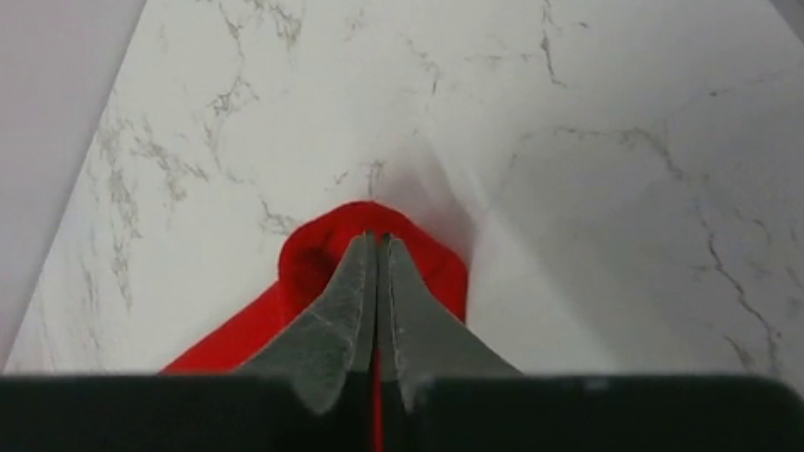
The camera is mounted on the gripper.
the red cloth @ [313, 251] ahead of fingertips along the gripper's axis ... 23 millimeters
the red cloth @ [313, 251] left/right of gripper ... left
